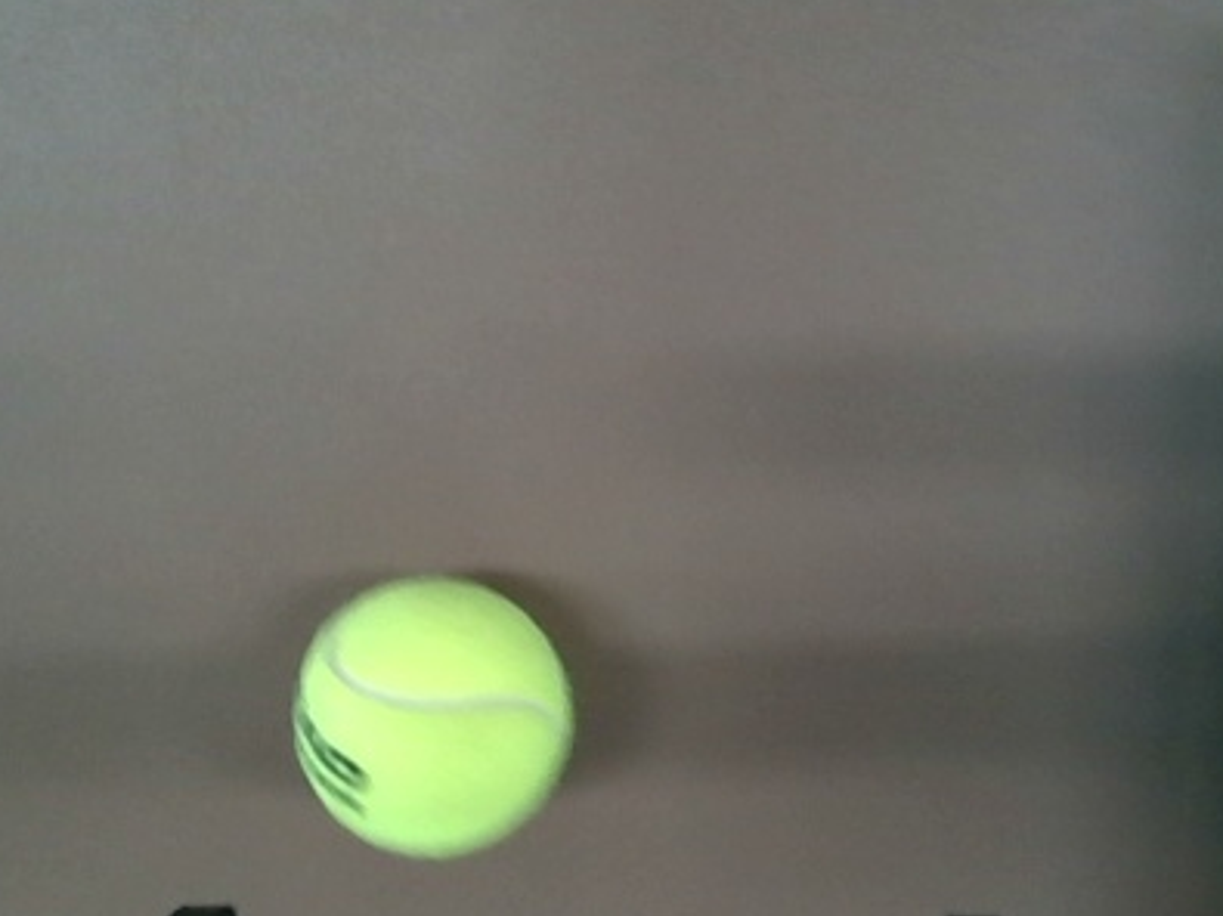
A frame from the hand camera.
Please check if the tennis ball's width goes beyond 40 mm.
yep
